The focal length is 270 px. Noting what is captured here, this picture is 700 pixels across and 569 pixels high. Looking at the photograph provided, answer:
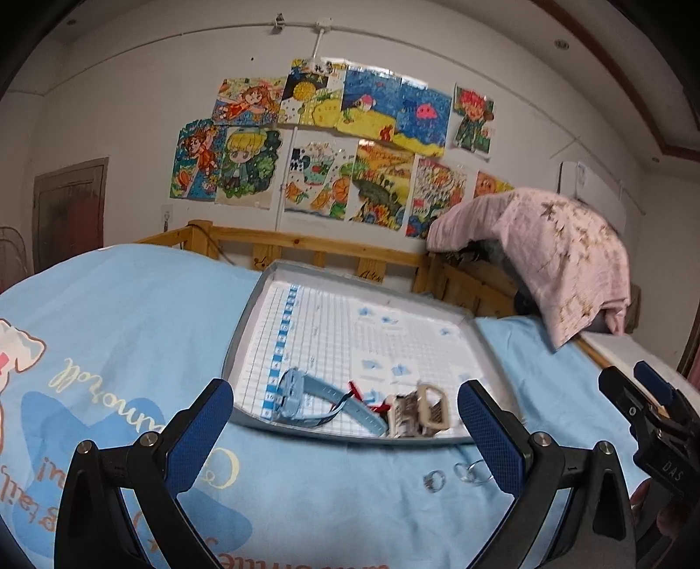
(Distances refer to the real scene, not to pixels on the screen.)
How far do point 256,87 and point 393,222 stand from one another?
2.909ft

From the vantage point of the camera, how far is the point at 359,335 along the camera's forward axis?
1.174ft

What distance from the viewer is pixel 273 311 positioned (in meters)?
0.34

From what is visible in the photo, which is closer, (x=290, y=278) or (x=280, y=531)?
(x=280, y=531)

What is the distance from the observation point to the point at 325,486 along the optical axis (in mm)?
184

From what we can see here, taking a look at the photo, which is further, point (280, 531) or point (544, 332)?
point (544, 332)

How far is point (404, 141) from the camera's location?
100.0 cm

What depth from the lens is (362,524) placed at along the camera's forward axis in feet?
0.51

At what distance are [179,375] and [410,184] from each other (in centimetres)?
113.8

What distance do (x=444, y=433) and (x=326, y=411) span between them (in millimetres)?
136

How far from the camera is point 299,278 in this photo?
0.41m

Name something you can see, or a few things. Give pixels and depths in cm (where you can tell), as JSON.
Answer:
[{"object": "small silver ring", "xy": [435, 479]}, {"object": "grey tray", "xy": [245, 326], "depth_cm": 28.4}, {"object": "beige hair clip", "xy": [422, 413], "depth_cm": 24.2}, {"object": "blue watch", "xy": [306, 396]}]

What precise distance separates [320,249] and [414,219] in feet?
1.45

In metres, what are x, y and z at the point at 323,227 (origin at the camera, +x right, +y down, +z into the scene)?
(-0.098, -0.328, 1.114)

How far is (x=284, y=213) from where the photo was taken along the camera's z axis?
1.07m

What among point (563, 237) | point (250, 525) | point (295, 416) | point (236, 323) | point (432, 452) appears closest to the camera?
point (250, 525)

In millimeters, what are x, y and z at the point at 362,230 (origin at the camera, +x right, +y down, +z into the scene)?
(71, -323, 1137)

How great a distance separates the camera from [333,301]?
0.40m
